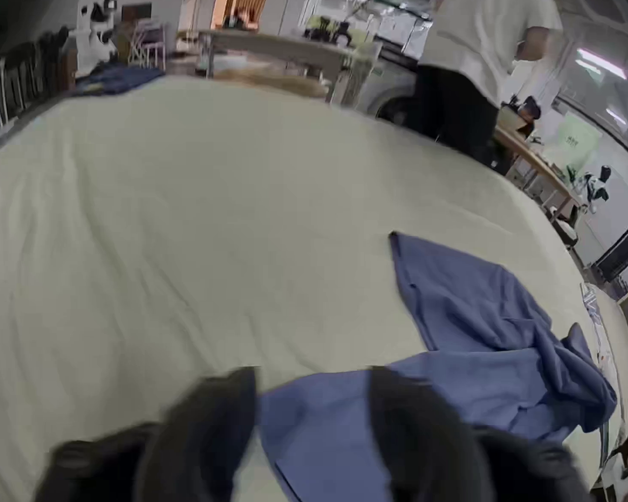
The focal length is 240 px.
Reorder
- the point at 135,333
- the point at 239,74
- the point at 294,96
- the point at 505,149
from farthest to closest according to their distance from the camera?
1. the point at 505,149
2. the point at 239,74
3. the point at 294,96
4. the point at 135,333

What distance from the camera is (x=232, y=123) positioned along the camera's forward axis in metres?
0.407

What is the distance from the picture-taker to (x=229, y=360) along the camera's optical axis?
159mm

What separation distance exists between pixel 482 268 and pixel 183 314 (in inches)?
14.68

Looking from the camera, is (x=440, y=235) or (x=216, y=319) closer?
(x=216, y=319)

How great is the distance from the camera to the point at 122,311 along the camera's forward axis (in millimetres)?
151

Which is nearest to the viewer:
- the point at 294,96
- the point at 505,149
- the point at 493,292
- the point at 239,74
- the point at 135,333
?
the point at 135,333

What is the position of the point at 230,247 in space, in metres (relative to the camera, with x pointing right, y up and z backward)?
(-0.080, 0.004, -0.224)

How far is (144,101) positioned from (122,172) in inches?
12.92

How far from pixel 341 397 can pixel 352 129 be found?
22.69 inches

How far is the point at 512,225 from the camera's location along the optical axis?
51.4 centimetres

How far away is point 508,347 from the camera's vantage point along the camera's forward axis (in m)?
0.233

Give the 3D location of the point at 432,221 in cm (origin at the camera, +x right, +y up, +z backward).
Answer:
(19.4, 4.9, -36.7)

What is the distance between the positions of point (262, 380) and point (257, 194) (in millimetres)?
209

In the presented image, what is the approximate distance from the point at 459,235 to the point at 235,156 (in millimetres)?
382

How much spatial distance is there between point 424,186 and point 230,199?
0.376 metres

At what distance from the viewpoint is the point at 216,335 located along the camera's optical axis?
0.168 metres

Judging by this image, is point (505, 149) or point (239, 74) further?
point (505, 149)

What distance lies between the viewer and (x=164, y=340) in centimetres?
15.1

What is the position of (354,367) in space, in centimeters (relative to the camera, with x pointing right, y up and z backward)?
(3.3, -9.5, -18.3)

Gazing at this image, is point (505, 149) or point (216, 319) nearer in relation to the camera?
point (216, 319)

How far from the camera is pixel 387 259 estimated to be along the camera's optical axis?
0.904 feet

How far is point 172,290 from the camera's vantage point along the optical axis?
0.587ft
